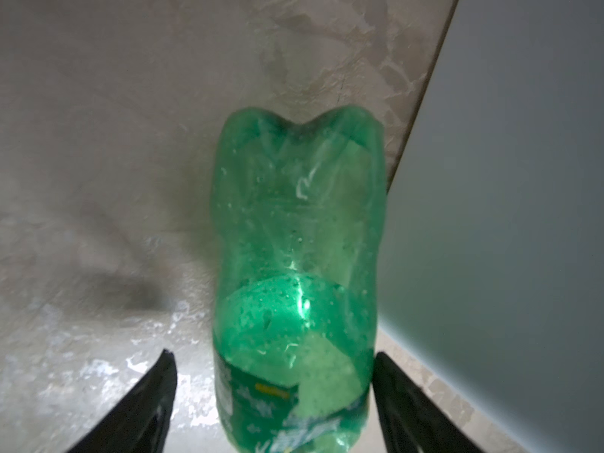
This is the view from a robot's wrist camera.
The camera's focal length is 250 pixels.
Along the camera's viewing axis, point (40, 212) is 0.080 metres out.
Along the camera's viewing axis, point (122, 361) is 0.101 metres out.
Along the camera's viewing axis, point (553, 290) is 0.082 metres out.
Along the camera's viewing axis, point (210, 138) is 0.103 metres out.
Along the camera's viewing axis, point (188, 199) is 0.103 metres out.
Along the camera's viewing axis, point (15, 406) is 0.085 metres out.
